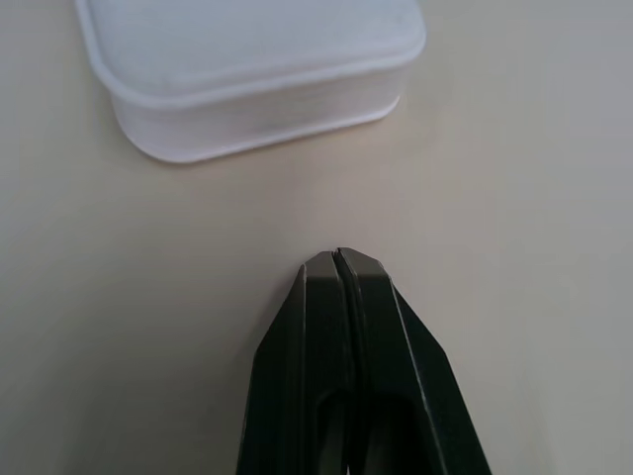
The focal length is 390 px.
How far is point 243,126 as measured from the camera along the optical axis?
0.10 m

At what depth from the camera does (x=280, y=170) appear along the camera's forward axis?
4.18 inches

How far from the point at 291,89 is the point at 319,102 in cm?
1.1

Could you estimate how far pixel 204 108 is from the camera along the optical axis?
84mm

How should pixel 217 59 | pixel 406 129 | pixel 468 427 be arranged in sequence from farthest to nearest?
pixel 406 129 > pixel 217 59 > pixel 468 427

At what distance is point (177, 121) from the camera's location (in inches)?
3.39

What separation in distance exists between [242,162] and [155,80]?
0.102 ft

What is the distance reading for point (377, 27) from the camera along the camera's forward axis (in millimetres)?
93

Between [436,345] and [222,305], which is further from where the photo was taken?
[222,305]

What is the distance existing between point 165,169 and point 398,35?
2.63 inches

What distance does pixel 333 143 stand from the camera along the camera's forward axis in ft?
0.37

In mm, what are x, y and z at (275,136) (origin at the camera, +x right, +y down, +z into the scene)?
(-10, -27, 105)

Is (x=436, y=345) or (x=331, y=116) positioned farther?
(x=331, y=116)

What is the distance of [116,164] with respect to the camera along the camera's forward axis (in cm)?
10.0

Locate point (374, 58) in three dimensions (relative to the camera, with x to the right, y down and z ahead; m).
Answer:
(0.015, -0.042, 0.092)

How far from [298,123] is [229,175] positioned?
0.02 metres

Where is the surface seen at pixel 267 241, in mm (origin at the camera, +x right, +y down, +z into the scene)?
(-11, 1, 99)

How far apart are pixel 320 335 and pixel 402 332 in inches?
0.53

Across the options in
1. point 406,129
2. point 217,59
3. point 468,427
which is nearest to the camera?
point 468,427

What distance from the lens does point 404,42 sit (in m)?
0.09

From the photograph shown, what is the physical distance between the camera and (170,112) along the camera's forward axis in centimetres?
8.3

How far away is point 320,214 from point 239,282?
1.11 inches

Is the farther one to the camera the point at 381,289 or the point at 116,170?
the point at 116,170
